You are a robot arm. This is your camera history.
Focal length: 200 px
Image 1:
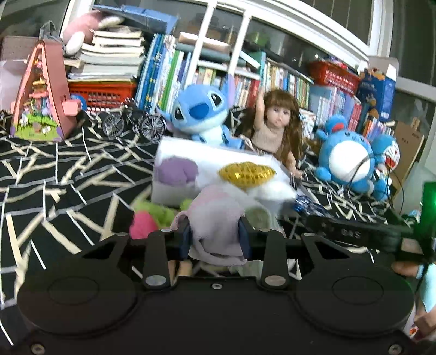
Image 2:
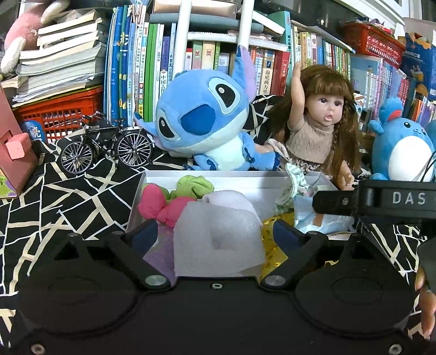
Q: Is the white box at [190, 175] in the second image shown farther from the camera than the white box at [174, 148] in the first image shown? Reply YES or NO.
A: NO
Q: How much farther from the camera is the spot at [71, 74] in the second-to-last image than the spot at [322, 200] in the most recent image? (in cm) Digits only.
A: 26.9
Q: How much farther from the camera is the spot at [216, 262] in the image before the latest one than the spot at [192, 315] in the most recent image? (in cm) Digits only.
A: 8.6
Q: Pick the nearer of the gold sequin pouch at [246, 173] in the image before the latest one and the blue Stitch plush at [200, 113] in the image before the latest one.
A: gold sequin pouch
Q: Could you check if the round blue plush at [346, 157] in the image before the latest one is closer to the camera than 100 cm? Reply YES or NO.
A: YES
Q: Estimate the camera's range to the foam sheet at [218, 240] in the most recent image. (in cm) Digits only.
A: 14.1
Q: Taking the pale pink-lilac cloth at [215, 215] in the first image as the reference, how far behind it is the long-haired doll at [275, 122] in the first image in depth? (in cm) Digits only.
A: 38.7
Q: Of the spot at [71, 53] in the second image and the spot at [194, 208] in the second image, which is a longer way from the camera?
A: spot at [71, 53] in the second image
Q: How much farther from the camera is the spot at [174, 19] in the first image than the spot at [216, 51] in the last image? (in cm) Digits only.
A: 24.5
